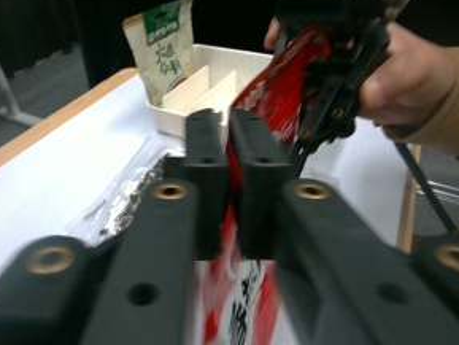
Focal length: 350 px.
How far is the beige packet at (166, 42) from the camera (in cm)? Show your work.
Real span ~ 11.7 cm
Opposite edges: (155, 8), (181, 82)
Span in pixels = sqrt((181 - 155)**2 + (82 - 8)**2) = 78 px
Depth = focal length * real span / span in pixels = 350 * 11.7 / 78 = 52.5 cm
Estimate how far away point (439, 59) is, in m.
0.238
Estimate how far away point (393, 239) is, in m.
0.355
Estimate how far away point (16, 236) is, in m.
0.392
